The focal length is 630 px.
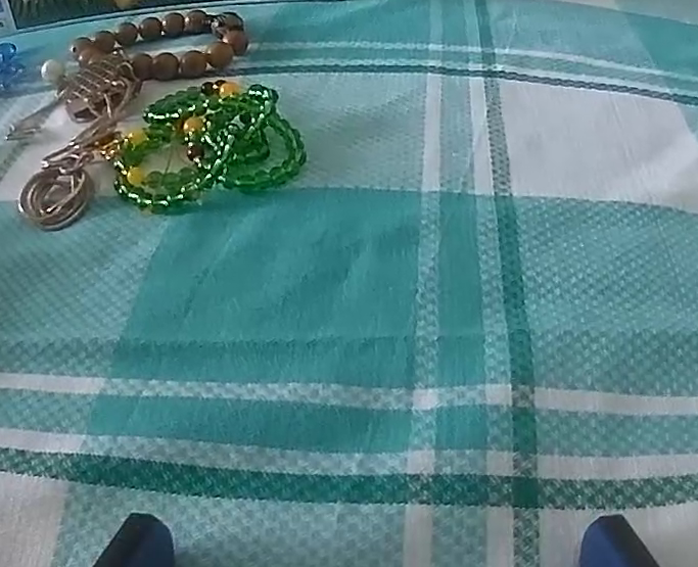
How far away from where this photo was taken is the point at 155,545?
0.338 feet

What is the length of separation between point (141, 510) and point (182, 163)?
0.114 m

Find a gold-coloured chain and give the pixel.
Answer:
(68, 185)

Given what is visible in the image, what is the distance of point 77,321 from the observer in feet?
0.512

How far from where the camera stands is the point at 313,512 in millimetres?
119

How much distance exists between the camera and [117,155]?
191 mm

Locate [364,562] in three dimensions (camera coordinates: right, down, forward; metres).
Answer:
(0.003, 0.053, 0.112)

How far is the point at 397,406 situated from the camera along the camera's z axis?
0.136 m

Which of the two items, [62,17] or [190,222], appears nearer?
[190,222]

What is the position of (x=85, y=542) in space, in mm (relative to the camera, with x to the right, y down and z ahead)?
(-56, 53, 114)

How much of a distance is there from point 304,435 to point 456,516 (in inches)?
1.45

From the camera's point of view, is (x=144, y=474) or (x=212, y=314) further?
(x=212, y=314)

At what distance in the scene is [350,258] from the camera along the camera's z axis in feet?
0.548

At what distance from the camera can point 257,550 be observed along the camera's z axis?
0.373 ft

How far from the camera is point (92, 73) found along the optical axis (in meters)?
0.228

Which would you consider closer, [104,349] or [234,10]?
[104,349]

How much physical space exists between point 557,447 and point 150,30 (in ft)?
0.825

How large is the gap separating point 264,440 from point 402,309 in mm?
48
